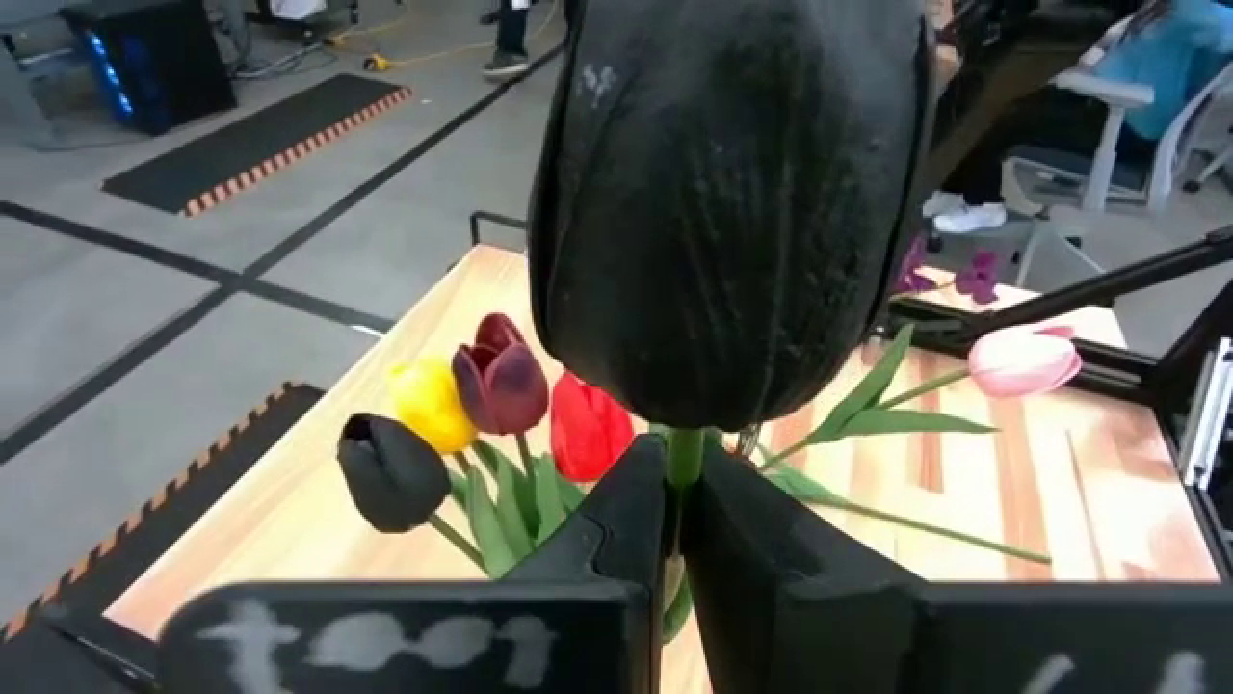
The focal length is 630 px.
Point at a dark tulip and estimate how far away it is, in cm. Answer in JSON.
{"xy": [725, 199], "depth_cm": 7.4}
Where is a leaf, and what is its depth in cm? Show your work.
Pixel: (862, 398)
Opposite edges: (822, 442), (911, 341)
Size in pixels = sqrt((911 - 822)^2 + (442 - 341)^2) = 135 px
Actual size ≈ 8.3 cm
Depth = focal length * actual size / size in pixels = 630 * 8.3 / 135 = 38.7 cm
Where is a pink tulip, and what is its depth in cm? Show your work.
Pixel: (1025, 363)
Opposite edges: (1018, 327), (1030, 394)
Size in pixels = sqrt((1030 - 1018)^2 + (394 - 327)^2) = 68 px
Actual size ≈ 3.3 cm
Depth = focal length * actual size / size in pixels = 630 * 3.3 / 68 = 30.6 cm
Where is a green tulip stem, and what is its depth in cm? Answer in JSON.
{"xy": [438, 523], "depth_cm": 24.1}
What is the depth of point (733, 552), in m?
0.071
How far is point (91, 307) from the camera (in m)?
1.941
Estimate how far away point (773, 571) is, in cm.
6.1
